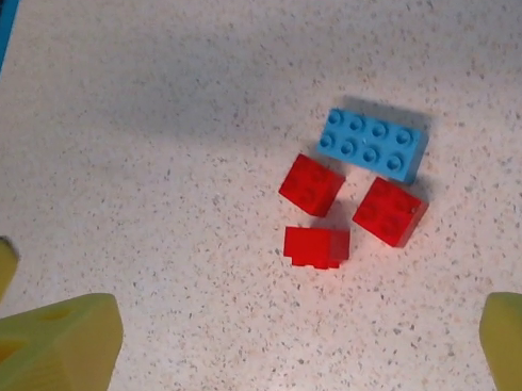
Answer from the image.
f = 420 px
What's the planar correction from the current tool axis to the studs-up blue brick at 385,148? 5.3 centimeters right and 3.4 centimeters down
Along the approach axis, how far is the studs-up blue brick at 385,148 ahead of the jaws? 16.2 centimeters
